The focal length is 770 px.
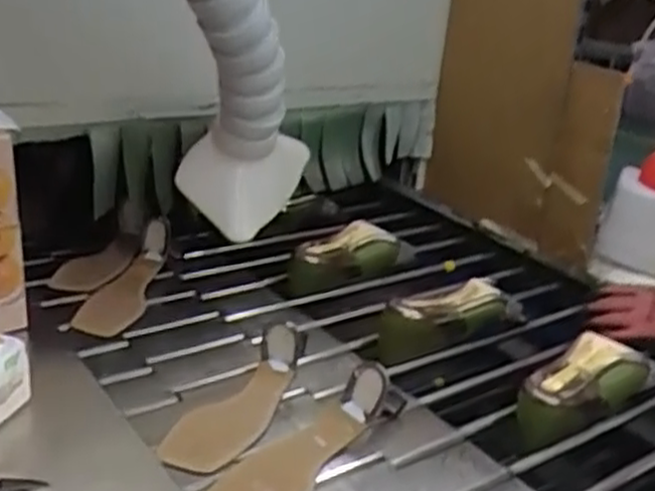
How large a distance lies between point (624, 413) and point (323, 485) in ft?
1.324

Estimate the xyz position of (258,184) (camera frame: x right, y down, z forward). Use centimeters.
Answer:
(-8.7, -7.6, 96.0)

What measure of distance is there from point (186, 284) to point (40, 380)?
343mm

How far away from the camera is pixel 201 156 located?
94.8 centimetres

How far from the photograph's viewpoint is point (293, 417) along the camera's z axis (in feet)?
2.724

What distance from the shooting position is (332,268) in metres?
1.178

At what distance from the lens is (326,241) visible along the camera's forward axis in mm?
1165

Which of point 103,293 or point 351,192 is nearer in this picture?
point 103,293

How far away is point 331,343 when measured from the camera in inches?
38.68

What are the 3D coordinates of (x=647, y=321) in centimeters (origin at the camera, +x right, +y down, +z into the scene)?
(41.1, 9.8, 99.1)

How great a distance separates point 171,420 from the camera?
79.1 cm

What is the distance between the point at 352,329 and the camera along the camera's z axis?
1.026 meters

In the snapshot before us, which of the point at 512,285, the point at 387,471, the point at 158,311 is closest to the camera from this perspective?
the point at 387,471

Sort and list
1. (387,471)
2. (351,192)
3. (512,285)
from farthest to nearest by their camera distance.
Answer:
(351,192), (512,285), (387,471)

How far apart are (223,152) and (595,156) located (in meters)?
0.576

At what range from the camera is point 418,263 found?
1250 mm

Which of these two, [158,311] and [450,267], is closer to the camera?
[158,311]

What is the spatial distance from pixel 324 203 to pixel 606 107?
0.502 metres

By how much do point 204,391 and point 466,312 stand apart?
0.356 m

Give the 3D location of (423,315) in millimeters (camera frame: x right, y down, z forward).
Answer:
(120, 88, 970)

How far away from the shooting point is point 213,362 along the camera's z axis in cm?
92.2

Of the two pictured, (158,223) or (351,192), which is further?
(351,192)

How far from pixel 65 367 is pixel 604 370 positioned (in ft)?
1.973
